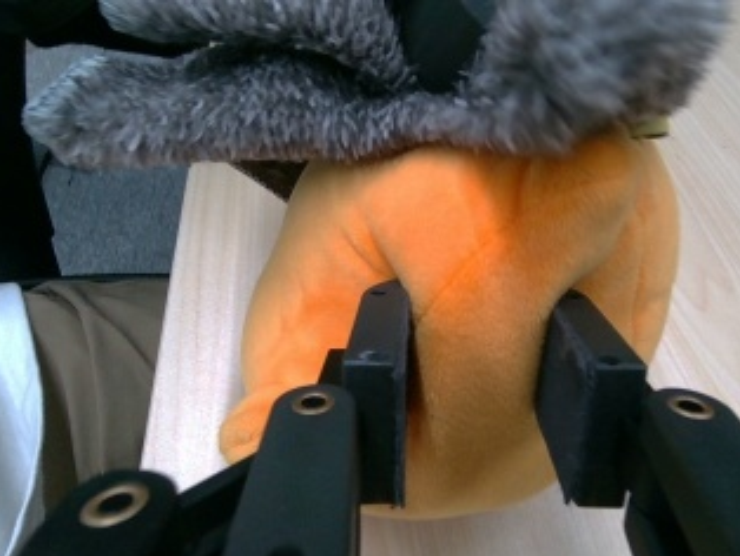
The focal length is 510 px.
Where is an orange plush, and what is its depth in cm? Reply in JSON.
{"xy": [498, 229], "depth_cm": 8.6}
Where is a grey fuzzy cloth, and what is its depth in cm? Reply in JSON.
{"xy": [300, 90], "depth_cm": 11.2}
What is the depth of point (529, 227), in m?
0.085
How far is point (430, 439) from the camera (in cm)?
9.3
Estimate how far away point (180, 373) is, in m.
0.189
